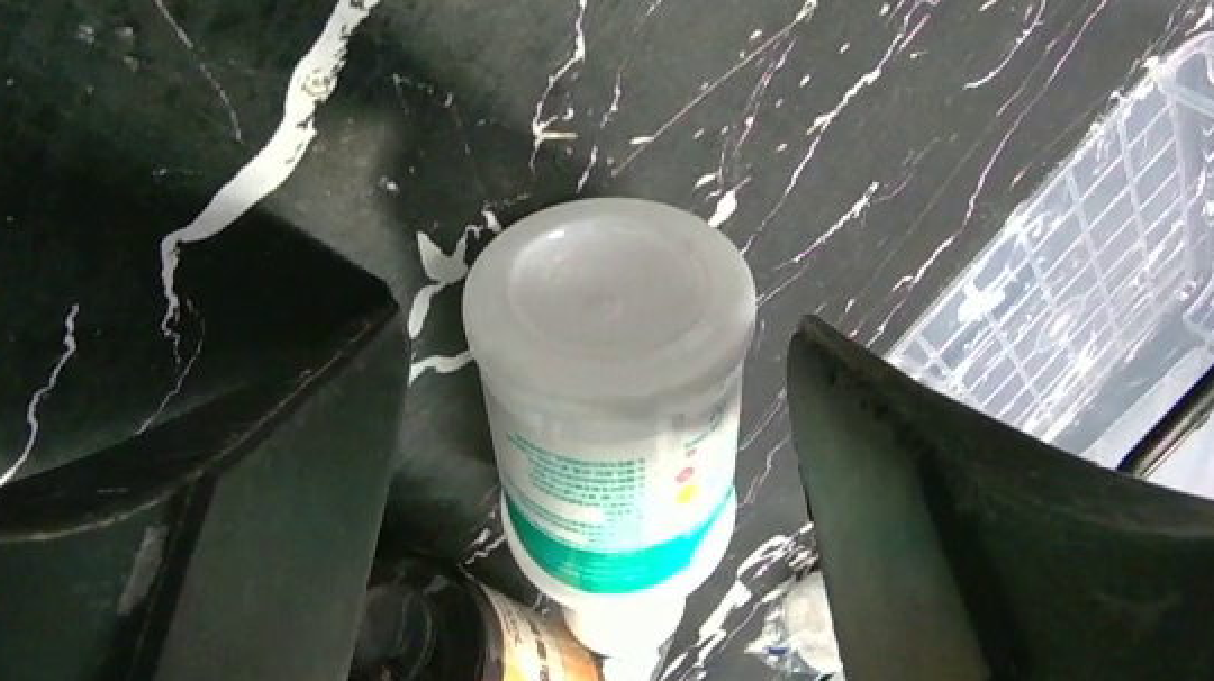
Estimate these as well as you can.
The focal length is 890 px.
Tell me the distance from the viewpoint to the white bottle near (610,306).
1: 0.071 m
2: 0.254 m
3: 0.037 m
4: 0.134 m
4
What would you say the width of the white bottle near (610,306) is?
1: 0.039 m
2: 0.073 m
1
